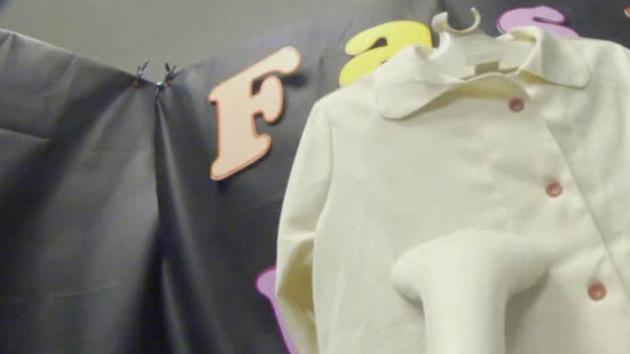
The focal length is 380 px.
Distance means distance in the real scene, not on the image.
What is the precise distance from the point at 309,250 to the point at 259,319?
0.495 m

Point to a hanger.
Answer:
(457, 24)

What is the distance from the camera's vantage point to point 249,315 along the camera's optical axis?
0.738m

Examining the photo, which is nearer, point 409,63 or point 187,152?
point 409,63

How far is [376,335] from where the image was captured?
25.6 cm

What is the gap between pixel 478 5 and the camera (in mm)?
871

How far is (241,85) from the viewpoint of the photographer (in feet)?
3.143

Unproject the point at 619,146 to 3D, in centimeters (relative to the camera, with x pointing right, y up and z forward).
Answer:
(26.9, 4.9, 26.4)

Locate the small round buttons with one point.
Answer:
(596,291)

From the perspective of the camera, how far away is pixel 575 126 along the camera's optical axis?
0.948ft

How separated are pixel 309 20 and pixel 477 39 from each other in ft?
2.494

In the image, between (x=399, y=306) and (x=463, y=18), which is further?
(x=463, y=18)

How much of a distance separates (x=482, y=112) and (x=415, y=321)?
224 millimetres

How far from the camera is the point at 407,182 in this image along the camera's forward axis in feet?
1.036

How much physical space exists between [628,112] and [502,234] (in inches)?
8.33

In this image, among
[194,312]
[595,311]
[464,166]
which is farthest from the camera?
[194,312]

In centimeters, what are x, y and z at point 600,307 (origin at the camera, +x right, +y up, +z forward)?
(20.2, -10.5, 19.6)

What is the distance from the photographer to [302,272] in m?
0.313

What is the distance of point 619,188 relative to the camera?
0.242 metres
